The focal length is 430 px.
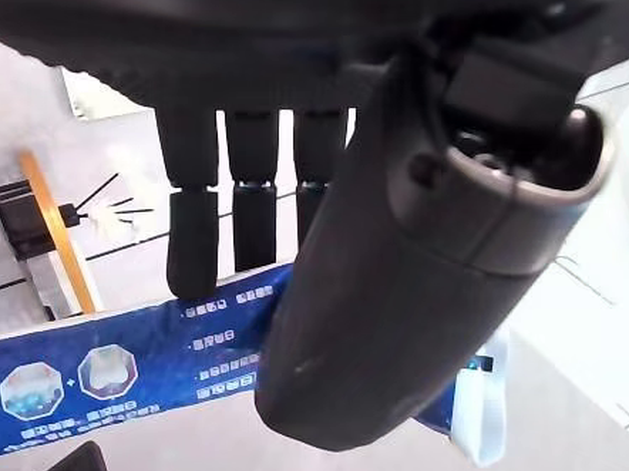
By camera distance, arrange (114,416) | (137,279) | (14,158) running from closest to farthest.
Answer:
1. (114,416)
2. (14,158)
3. (137,279)

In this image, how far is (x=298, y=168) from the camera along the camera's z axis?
13.3 centimetres

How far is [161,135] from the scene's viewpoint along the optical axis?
114 mm

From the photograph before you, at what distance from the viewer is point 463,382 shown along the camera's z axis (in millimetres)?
92

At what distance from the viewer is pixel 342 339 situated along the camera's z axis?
0.217ft

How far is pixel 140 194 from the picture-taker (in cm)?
52.8

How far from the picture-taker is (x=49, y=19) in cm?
4.7

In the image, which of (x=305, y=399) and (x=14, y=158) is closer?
(x=305, y=399)

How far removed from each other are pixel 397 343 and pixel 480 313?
12 mm

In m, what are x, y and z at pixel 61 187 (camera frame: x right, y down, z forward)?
(-0.276, -0.053, 0.455)

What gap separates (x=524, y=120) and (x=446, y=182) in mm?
12

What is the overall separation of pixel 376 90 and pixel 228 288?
0.075 metres

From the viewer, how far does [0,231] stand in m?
0.441

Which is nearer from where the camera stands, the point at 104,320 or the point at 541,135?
the point at 541,135

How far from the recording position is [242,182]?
5.33 inches

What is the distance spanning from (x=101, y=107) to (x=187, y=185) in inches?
15.14

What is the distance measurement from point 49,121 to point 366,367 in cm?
45.7

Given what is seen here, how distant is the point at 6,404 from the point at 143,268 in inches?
21.34

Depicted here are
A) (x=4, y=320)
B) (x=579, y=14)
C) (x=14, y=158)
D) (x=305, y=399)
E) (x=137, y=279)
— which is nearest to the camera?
(x=579, y=14)

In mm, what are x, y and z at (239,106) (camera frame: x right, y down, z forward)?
(-14, -24, 82)

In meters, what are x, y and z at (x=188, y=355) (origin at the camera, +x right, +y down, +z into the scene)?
(-0.033, 0.031, 0.109)

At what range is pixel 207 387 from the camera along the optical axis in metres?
0.110

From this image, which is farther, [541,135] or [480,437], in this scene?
[480,437]
